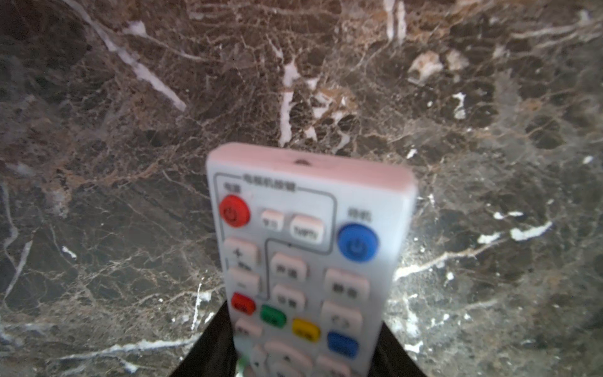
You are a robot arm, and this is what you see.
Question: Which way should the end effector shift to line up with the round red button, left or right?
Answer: Should be left.

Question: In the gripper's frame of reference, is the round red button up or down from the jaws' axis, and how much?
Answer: Looks like 2.3 inches up.

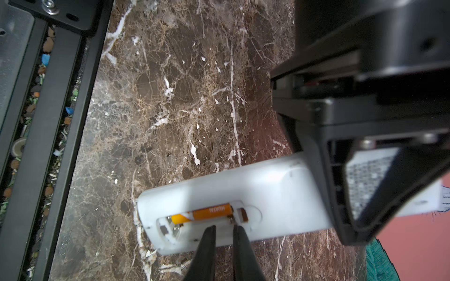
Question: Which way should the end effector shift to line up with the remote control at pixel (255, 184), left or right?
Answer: Should be right.

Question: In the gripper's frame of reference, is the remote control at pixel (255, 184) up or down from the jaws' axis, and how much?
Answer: Looks like 1.0 inches up.

